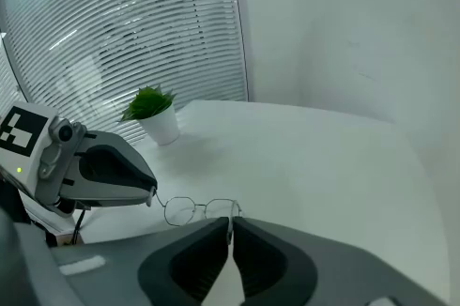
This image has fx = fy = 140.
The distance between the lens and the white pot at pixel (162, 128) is 0.35 meters.
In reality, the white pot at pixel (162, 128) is 0.08 meters wide.
